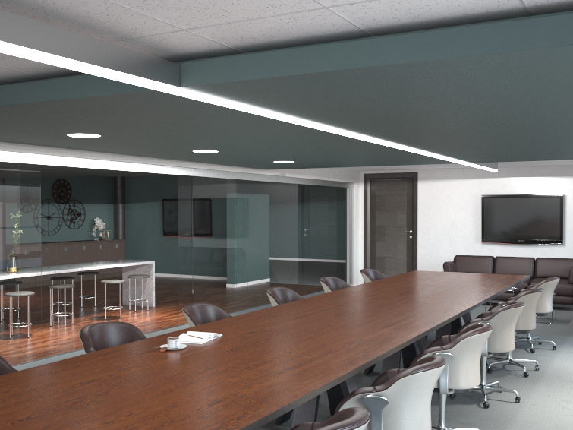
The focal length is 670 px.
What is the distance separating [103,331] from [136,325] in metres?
4.51

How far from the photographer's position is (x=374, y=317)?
4729mm

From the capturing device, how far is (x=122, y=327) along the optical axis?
4216mm

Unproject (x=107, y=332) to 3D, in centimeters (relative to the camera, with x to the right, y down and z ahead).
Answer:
(-111, 73, 417)

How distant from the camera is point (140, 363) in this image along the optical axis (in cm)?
331

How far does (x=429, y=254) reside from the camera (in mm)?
11990

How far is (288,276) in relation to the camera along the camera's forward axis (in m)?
10.4

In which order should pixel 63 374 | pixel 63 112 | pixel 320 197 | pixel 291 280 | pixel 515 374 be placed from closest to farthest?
pixel 63 374 → pixel 63 112 → pixel 515 374 → pixel 291 280 → pixel 320 197

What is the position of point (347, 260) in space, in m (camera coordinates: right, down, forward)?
(1.13, 0.85, 12.39)

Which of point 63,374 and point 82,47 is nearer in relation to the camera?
point 82,47

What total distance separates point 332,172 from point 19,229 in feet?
21.2

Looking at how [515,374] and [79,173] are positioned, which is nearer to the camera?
[515,374]

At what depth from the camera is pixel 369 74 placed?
2843 millimetres

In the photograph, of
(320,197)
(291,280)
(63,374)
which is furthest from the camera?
(320,197)

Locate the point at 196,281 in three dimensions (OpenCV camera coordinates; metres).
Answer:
(-1.10, 0.82, 8.30)

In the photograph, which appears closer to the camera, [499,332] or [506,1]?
[506,1]

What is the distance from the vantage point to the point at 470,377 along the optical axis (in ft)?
13.0

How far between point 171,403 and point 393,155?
4.86 meters

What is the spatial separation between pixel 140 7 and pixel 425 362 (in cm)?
207

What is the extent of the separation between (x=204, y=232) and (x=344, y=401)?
5543 millimetres

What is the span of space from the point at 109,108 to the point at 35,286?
296 cm

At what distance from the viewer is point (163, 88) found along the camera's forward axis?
3.11m

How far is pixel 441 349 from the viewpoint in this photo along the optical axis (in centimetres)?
394
